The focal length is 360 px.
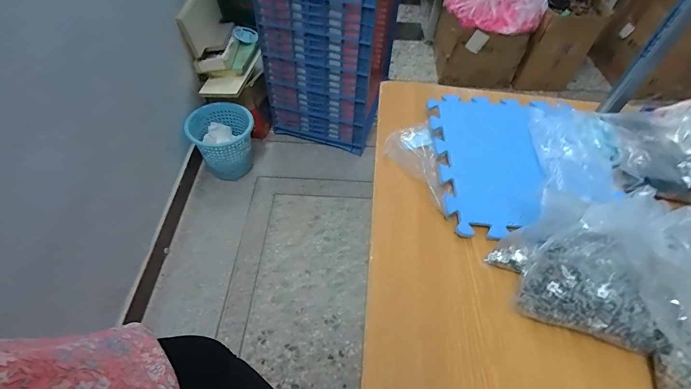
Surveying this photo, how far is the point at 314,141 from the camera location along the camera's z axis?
1749 mm

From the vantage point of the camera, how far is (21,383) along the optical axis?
0.178m

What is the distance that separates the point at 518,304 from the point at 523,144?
273 mm

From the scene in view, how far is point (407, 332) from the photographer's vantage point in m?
0.425

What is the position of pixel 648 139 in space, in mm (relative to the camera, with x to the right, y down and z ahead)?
(472, -85, 556)

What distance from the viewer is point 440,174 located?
554 mm

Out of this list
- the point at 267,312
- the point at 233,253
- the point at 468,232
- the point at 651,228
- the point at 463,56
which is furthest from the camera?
the point at 463,56

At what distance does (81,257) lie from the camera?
38.54 inches

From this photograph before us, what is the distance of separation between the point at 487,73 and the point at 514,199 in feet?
5.626

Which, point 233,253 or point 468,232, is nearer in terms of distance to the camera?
point 468,232

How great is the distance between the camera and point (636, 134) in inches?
22.45

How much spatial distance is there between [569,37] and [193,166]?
6.555 feet

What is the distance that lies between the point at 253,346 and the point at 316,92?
1.037m

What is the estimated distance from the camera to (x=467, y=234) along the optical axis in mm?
504

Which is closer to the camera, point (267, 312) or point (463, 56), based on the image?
point (267, 312)

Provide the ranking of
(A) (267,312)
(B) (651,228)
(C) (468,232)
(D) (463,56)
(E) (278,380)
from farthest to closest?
(D) (463,56)
(A) (267,312)
(E) (278,380)
(C) (468,232)
(B) (651,228)

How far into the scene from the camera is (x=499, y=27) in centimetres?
175.8

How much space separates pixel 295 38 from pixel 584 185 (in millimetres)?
1197

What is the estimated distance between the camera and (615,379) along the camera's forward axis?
41.2 cm

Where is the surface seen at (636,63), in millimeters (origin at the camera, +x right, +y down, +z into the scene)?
(481, -217, 591)

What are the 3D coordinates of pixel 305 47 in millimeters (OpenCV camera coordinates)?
(-155, -573, 1392)

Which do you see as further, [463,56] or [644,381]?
[463,56]

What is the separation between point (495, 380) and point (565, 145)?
0.390 m
